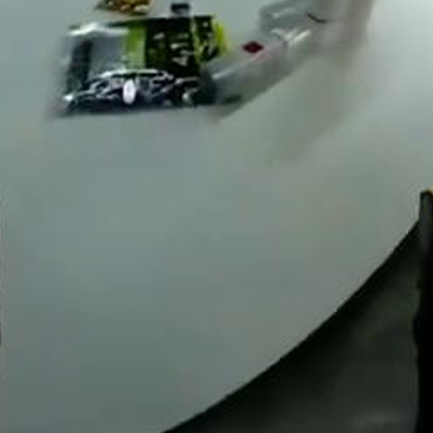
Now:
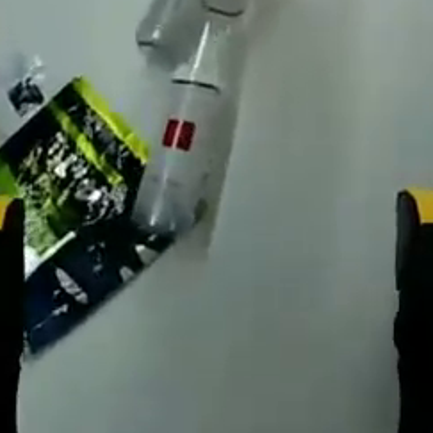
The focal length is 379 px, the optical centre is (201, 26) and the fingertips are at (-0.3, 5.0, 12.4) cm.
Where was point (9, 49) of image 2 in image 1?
out of view
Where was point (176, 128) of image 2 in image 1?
[252, 45]
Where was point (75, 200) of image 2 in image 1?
[171, 60]
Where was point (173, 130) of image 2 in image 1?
[250, 45]
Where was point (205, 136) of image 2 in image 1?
[265, 60]
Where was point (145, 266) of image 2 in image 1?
[187, 105]
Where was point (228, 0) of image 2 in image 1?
[319, 10]
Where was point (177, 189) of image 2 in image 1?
[233, 76]
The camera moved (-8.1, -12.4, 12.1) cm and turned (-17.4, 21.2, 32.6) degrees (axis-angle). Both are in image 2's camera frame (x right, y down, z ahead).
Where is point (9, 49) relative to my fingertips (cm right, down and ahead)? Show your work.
Match in image 1: out of view, so can't triangulate
Depth ≈ 26.4 cm
Right of the camera ≈ -14.8 cm
Down from the camera ≈ 1.7 cm
From the fingertips = (right, down, depth) − fingertips = (-14.8, 1.7, 26.4) − (-0.3, 5.0, 12.4) = (-14.5, -3.3, 14.0) cm
Between the fingers? no
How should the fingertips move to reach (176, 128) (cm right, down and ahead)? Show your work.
Match in image 1: (252, 45)
Lens distortion: small
Corrected for the turn = (252, 45) rotated by (17.4, -21.2, -32.6) degrees = (84, -59)
Disparity in y = -59 − 128 = -187 px
Pixels from centre = -59 − 26 = -85 px
Depth = (focal length × move down − pixels from centre × move ahead) / disparity = (379 × (-12.4) − (-85) × 12.1) / (-187) = (-4699.6 − (-1028.5)) / (-187) = -3671.1 / (-187) = 19.6 cm
Right of the camera ≈ -1.4 cm
Down from the camera ≈ 5.4 cm
From the fingertips = (right, down, depth) − fingertips = (-1.4, 5.4, 19.6) − (-0.3, 5.0, 12.4) = (-1.1, 0.4, 7.2) cm
Between the fingers? no
